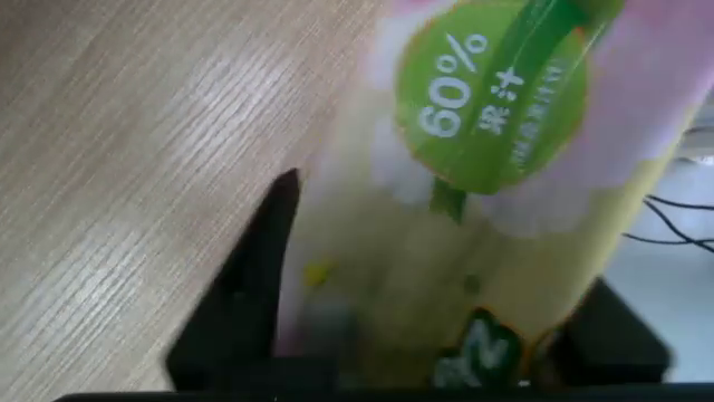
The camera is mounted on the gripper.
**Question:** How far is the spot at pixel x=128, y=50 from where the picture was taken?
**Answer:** 7.4 inches

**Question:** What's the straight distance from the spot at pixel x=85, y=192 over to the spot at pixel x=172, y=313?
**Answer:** 3.1 inches

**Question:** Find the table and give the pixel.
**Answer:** x=123, y=168

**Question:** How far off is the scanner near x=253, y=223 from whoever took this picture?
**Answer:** not in this picture

